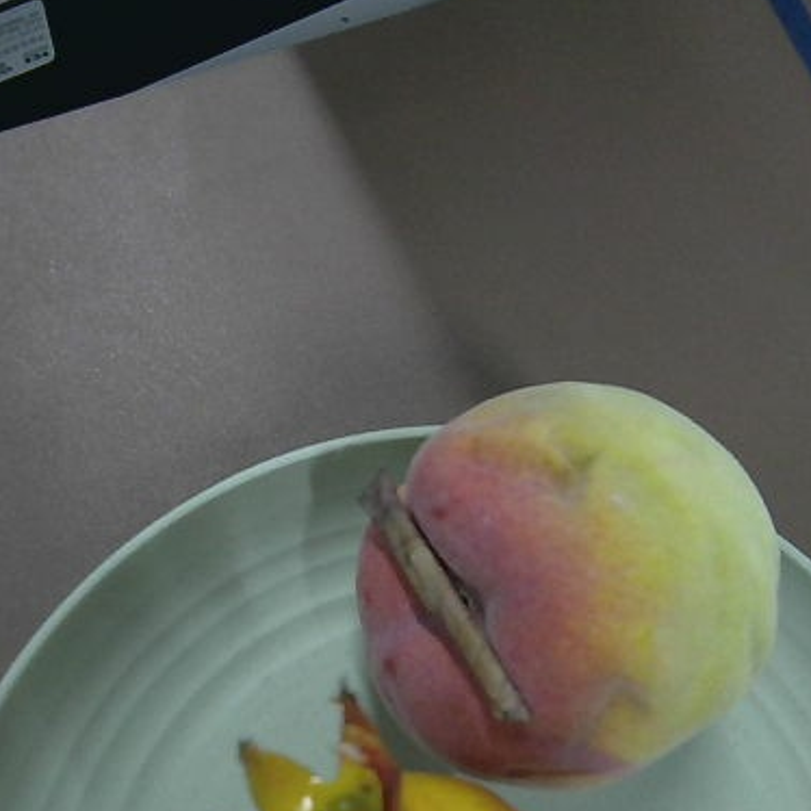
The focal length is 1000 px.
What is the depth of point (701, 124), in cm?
30.2
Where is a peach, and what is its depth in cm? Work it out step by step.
Pixel: (601, 538)
Endpoints: (359, 574), (775, 589)
Span in pixels = sqrt((775 - 359)**2 + (589 - 574)**2) = 416 px
Physical span ~ 7.8 cm
Depth = focal length * physical span / span in pixels = 1000 * 7.8 / 416 = 18.8 cm
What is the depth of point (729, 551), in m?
0.174
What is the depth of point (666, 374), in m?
0.276
